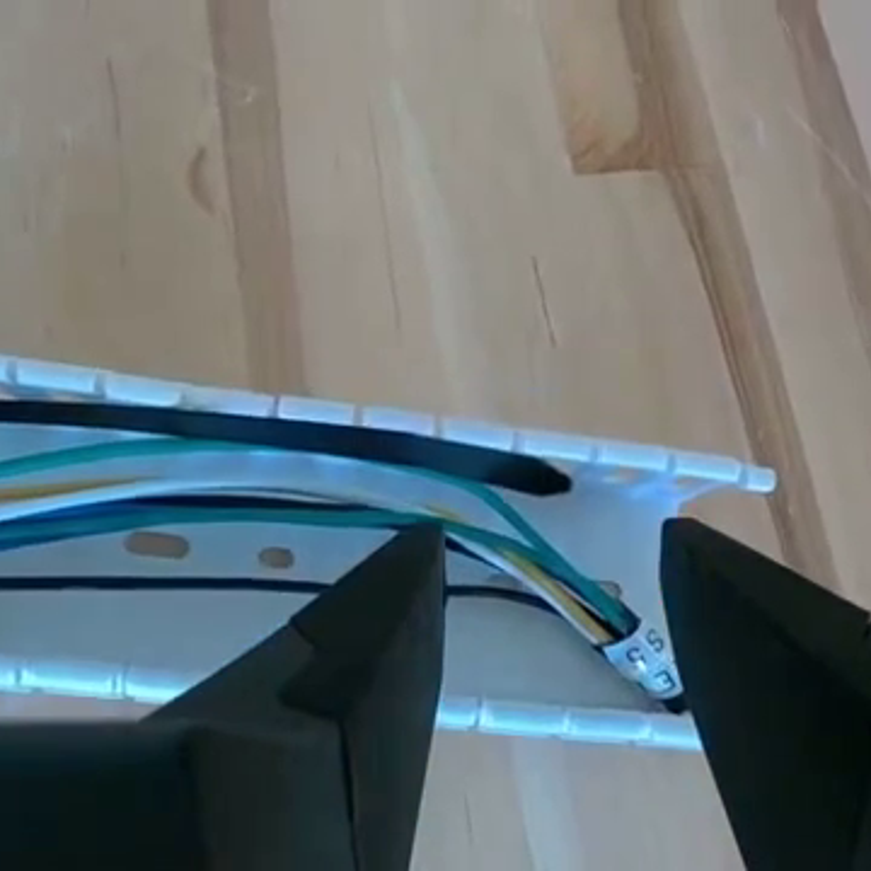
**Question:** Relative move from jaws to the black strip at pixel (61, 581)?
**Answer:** You'd move 9.5 centimetres to the left, 2.7 centimetres down and 4.2 centimetres forward.

